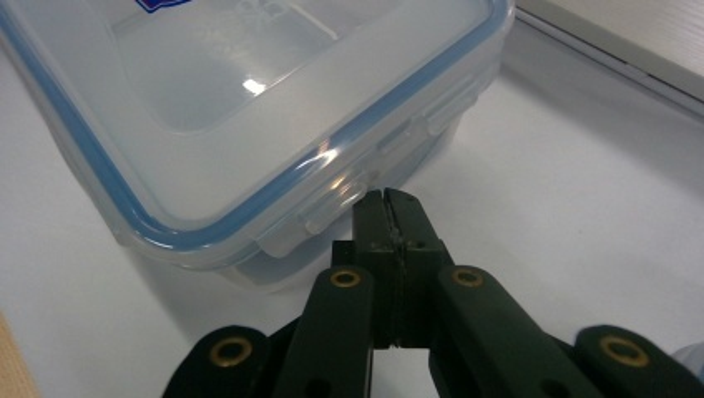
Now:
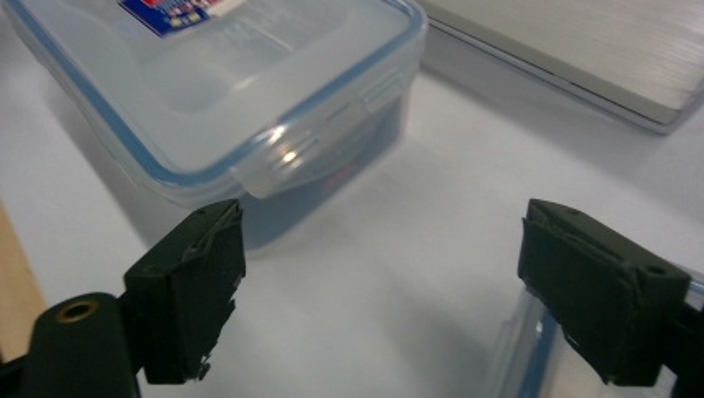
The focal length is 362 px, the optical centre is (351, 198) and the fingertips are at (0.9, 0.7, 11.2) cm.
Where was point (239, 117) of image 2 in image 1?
[260, 141]
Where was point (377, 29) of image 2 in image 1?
[447, 13]
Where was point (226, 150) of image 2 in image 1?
[241, 191]
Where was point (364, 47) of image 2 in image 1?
[428, 42]
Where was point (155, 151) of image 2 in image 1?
[140, 189]
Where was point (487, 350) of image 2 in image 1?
out of view
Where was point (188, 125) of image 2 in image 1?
[184, 148]
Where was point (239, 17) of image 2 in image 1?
out of view
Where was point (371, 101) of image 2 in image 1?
[435, 121]
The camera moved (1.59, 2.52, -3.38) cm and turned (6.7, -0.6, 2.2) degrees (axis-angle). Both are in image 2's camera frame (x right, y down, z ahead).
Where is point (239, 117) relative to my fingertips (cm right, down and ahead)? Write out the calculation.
In image 1: (260, 141)
Lens distortion: small
Corrected for the turn = (260, 141) rotated by (-6.7, 0.6, -2.2) degrees = (264, 187)
Parallax in y = 187 - 117 = 70 px
Pixels from centre = 187 - 198 = -11 px
Depth = (focal length * move down - pixels from centre * move ahead) / parallax = (362 * 2.52 - (-11) * (-3.38)) / 70 = (912.24 - 37.18) / 70 = 875.06 / 70 = 12.5 cm
Right of the camera = (x - centre x) * depth / focal length = (239 - 351) * 12.5 / 362 = -3.9 cm
Down from the camera = (y - centre y) * depth / focal length = (117 - 198) * 12.5 / 362 = -2.8 cm
From the fingertips = (right, down, depth) - fingertips = (-3.9, -2.8, 12.5) - (0.9, 0.7, 11.2) = (-4.8, -3.5, 1.3) cm
Between the fingers? no
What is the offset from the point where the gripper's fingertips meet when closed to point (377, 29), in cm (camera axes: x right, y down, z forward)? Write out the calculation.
In image 1: (447, 13)
Lens distortion: small
Corrected for the turn = (447, 13) rotated by (-6.7, 0.6, -2.2) degrees = (440, 60)
Parallax in x = 440 - 377 = 63 px
Pixels from centre = 440 - 351 = 89 px
Depth = (focal length * move right - pixels from centre * move ahead) / parallax = (362 * 1.59 - 89 * (-3.38)) / 63 = (575.58 - (-300.82)) / 63 = 876.4 / 63 = 13.9 cm
Right of the camera = (x - centre x) * depth / focal length = (377 - 351) * 13.9 / 362 = 1.0 cm
Down from the camera = (y - centre y) * depth / focal length = (29 - 198) * 13.9 / 362 = -6.5 cm
From the fingertips = (right, down, depth) - fingertips = (1.0, -6.5, 13.9) - (0.9, 0.7, 11.2) = (0.1, -7.2, 2.7) cm
Between the fingers? no
